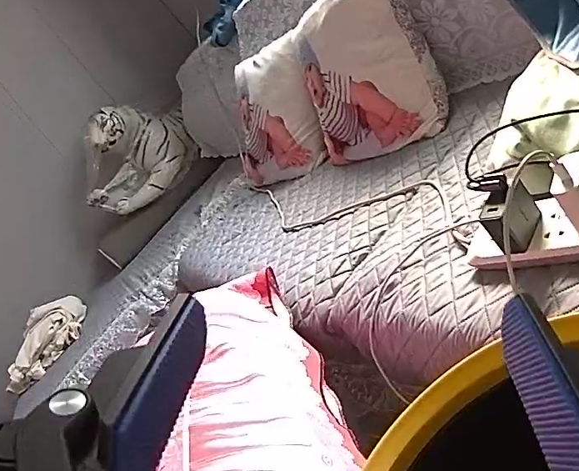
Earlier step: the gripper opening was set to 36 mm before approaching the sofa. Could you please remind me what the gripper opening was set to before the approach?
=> The gripper opening was set to 36 mm.
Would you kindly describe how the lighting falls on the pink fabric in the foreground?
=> Very bright, partly washed out.
So how far away from us is the spot at pixel 421,236 in this picture in meters?
=> roughly 0.69m
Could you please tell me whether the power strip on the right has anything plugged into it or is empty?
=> Something is plugged in.
From this vantage point, how far off is the point seen at 48,343 in meters?
=> roughly 1.96m
how far away is the point seen at 48,343 from the toy tiger seen at 140,151
Report lengths in meters.
=> roughly 0.99m
Range to the spot at pixel 184,273 in meters?
=> roughly 1.56m
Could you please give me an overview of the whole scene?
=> The photo shows a sofa with a quilted grey cover, with two cushions printed with a baby picture and a white striped toy tiger on it. A power strip with cables rests on the right side of the seat. In the foreground there are pink fabric, a dark round opening with a yellow rim, and the gripper's fingers.
